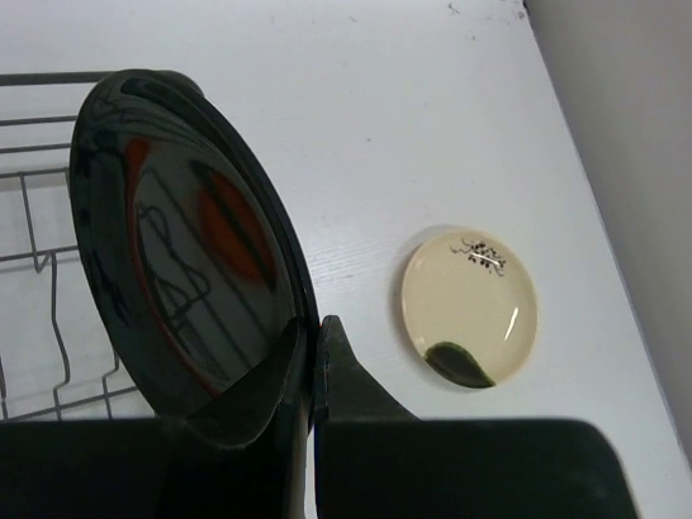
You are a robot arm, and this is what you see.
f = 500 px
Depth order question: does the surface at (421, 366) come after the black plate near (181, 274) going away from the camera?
yes
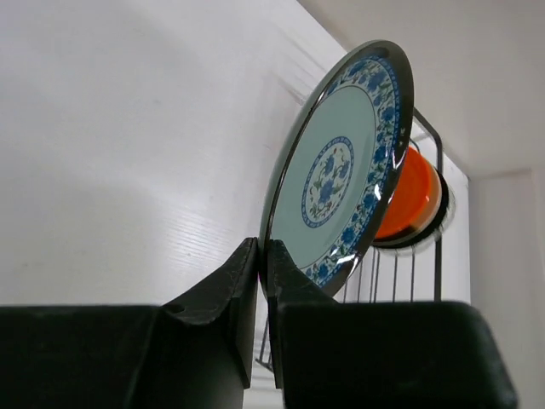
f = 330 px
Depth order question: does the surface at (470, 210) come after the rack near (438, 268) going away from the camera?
yes
